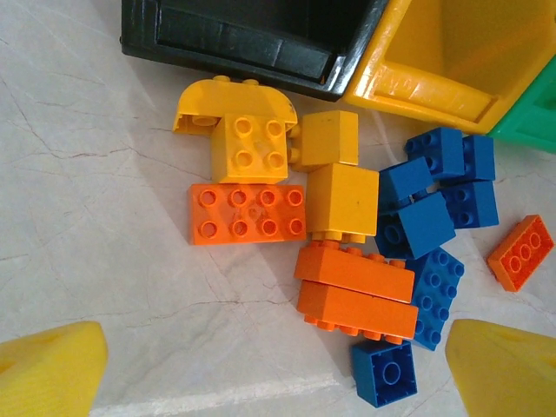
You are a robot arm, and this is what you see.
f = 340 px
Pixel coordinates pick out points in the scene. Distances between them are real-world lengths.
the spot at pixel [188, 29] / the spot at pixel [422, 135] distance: 0.164 metres.
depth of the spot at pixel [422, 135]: 0.234 metres.
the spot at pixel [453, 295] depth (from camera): 0.225 metres.
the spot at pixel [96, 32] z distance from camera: 0.182 metres.
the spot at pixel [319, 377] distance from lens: 0.208 metres.
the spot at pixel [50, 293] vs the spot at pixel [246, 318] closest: The spot at pixel [50, 293].
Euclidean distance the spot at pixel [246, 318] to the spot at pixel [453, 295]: 0.138 metres.
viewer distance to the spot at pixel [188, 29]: 0.161 metres.
